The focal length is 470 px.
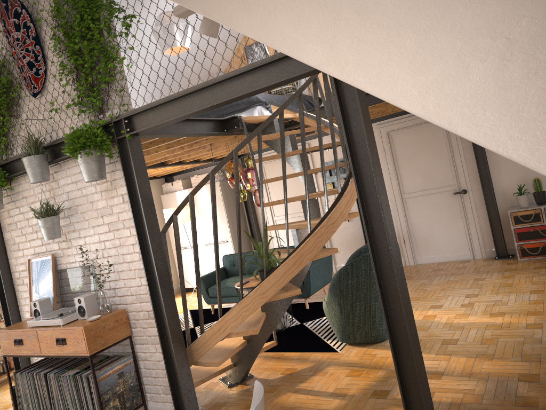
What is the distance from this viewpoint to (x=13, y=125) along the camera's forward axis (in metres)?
4.55

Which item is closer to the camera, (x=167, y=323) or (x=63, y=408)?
(x=167, y=323)

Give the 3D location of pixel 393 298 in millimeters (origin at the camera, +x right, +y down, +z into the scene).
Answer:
(715, 676, 2810)

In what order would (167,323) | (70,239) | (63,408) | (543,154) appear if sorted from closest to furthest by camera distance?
(543,154), (167,323), (63,408), (70,239)

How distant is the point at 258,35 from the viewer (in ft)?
3.20

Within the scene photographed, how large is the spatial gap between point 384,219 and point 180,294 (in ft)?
24.2

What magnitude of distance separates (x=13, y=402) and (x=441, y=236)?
19.4 feet

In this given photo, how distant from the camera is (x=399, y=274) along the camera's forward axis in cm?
275

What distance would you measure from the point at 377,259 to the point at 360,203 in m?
0.36

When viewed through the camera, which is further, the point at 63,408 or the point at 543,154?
the point at 63,408

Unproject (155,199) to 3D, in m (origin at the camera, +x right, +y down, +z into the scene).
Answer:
(-2.38, 0.30, 9.58)

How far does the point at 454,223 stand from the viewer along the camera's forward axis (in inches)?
282

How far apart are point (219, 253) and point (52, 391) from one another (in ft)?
16.1

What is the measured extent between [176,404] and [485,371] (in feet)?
7.95

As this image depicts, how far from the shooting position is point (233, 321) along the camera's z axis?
3.69m

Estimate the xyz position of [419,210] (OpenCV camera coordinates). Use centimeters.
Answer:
(230, 40, 741)

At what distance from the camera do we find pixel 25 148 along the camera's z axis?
13.8 ft

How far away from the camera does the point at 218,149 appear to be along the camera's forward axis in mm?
6704

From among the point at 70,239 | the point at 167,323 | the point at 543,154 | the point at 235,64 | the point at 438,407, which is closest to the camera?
the point at 543,154

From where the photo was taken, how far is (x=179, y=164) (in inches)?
293

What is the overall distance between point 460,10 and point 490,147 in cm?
23

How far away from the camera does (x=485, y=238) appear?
697cm

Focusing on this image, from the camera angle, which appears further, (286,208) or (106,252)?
(106,252)
